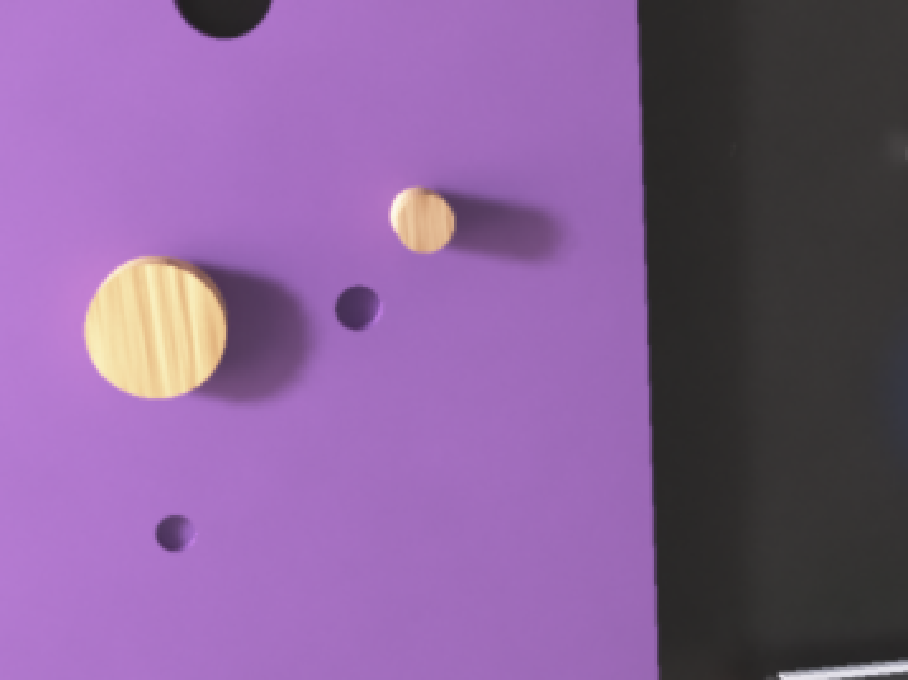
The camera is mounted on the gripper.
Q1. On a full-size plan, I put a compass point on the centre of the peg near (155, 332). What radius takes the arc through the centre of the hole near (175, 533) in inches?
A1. 2.0

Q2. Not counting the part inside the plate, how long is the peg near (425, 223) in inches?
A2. 0.5

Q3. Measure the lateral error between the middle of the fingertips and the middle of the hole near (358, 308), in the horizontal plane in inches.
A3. 0.8

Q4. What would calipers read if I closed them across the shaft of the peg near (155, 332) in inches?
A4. 1.2

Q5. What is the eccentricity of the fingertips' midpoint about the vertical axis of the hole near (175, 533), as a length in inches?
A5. 2.2

